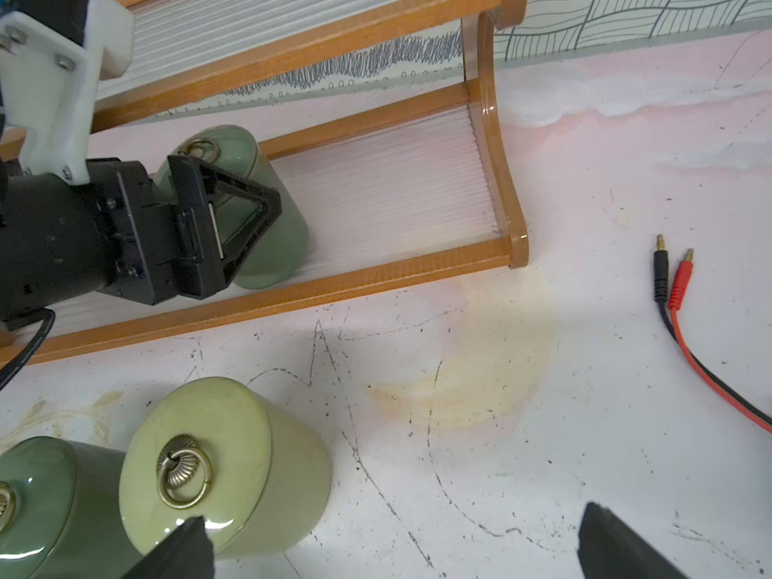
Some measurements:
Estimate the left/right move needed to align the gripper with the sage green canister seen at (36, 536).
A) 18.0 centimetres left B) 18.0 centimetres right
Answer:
A
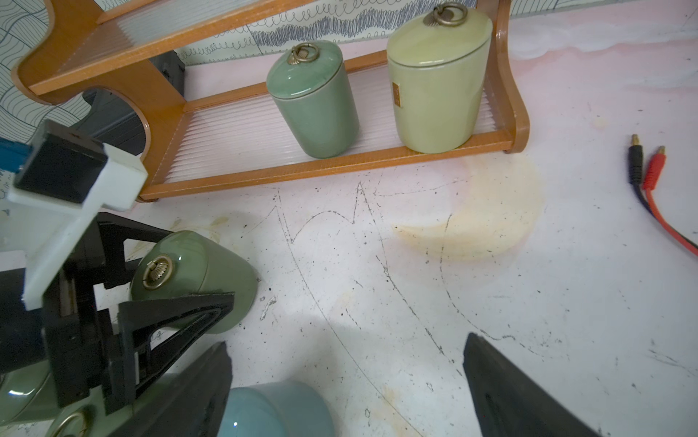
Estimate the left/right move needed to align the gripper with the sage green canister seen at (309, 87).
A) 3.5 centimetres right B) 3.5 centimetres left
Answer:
B
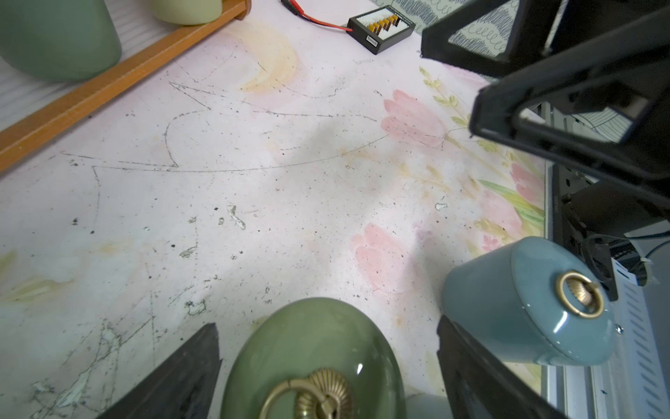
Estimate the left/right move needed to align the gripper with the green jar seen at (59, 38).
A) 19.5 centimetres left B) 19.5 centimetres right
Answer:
A
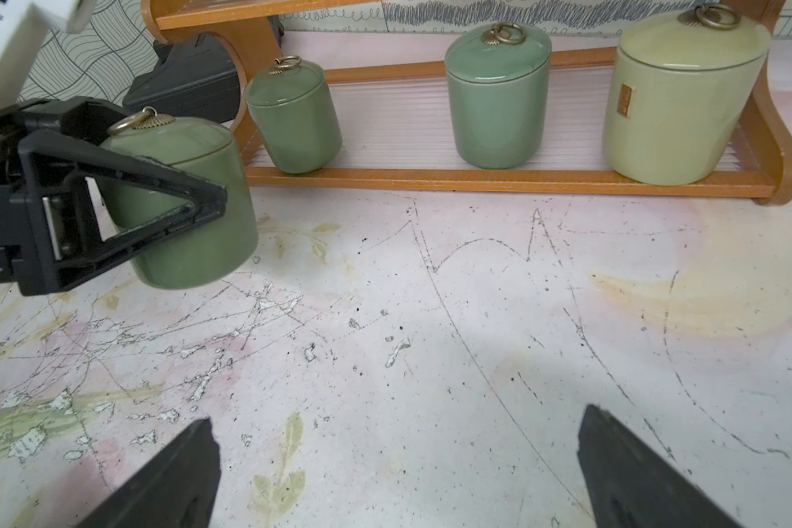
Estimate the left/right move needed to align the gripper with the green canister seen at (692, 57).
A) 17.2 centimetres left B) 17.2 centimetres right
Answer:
B
